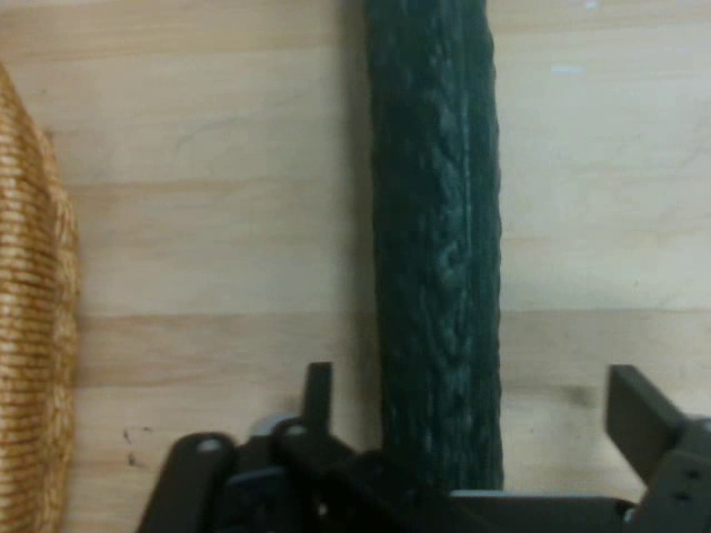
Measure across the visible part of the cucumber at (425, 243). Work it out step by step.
Actual size ≈ 3.1 cm
Edge pixels: (374, 246), (498, 241)
Apparent size = √((498 - 374)² + (246 - 241)²) = 124 px
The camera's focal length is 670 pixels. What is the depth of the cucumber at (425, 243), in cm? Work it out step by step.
Distance = focal length × actual size / apparent size = 670 × 3.1 / 124 = 16.8 cm
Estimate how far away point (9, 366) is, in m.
0.16
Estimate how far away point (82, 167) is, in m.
0.22
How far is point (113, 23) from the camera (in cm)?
22.3
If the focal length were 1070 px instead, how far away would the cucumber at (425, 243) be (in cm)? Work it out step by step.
Distance = focal length × actual size / apparent size = 1070 × 3.1 / 124 = 26.8 cm
